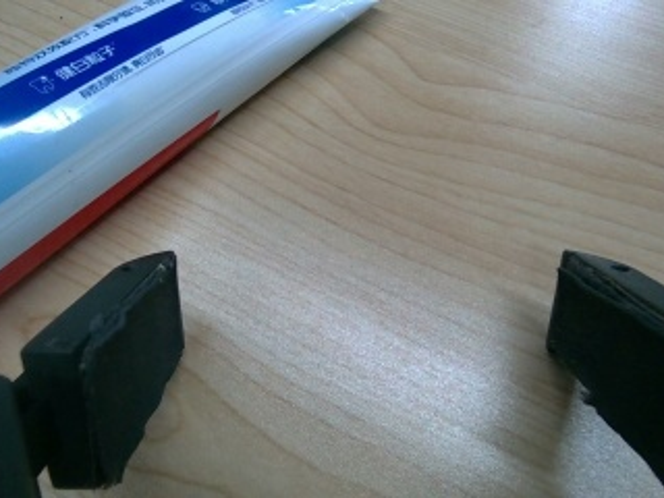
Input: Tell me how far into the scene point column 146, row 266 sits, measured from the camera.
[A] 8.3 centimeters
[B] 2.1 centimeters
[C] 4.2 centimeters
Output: [A] 8.3 centimeters
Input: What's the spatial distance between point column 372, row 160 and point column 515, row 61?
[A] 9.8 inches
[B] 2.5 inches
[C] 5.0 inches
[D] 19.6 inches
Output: [B] 2.5 inches
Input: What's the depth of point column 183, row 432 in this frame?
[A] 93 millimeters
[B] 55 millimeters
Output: [A] 93 millimeters
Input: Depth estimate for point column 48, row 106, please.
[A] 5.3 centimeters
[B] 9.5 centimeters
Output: [B] 9.5 centimeters
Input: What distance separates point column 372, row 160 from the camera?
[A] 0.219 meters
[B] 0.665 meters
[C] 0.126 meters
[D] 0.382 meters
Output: [C] 0.126 meters
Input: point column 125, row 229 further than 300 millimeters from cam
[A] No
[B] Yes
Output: [A] No
